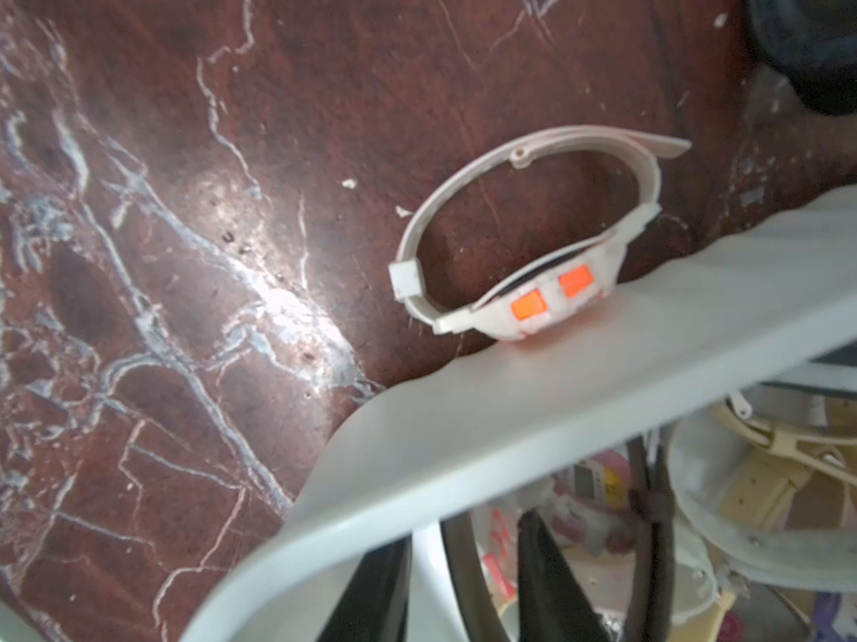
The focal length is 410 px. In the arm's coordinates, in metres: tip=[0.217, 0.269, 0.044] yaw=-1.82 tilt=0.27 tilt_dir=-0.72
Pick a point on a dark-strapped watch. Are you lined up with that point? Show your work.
Dark-strapped watch: pixel (647, 572)
Spot straight below the gripper: (462, 533)
Offset right in the image ≈ 0.034 m
Offset up in the image ≈ 0.004 m
Image right, in the arm's axes = (cos(yaw), sin(yaw)) = (cos(-1.82), sin(-1.82)) = (-0.247, -0.969)
Image up, in the arm's axes = (-sin(yaw), cos(yaw)) = (0.969, -0.247)
Move = offset right · image right + offset up · image up = 0.034 · (-0.247, -0.969) + 0.004 · (0.969, -0.247) = (-0.005, -0.034) m
New position = tip + move = (0.217, 0.269) + (-0.005, -0.034) = (0.212, 0.235) m
Distance to move = √((-0.005)² + (-0.034)²) = 0.034 m
Lined up (within 0.02 m)? 0.034 ≥ 0.02, so no
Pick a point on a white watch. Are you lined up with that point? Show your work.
White watch: pixel (523, 307)
Spot straight below the gripper: (462, 533)
Offset right in the image ≈ 0.013 m
Offset up in the image ≈ 0.050 m
Image right, in the arm's axes = (cos(yaw), sin(yaw)) = (cos(-1.82), sin(-1.82)) = (-0.247, -0.969)
Image up, in the arm's axes = (-sin(yaw), cos(yaw)) = (0.969, -0.247)
Move = offset right · image right + offset up · image up = 0.013 · (-0.247, -0.969) + 0.050 · (0.969, -0.247) = (0.045, -0.025) m
New position = tip + move = (0.217, 0.269) + (0.045, -0.025) = (0.262, 0.244) m
Distance to move = √(0.045² + (-0.025)²) = 0.051 m
Lined up (within 0.02 m)? 0.051 ≥ 0.02, so no
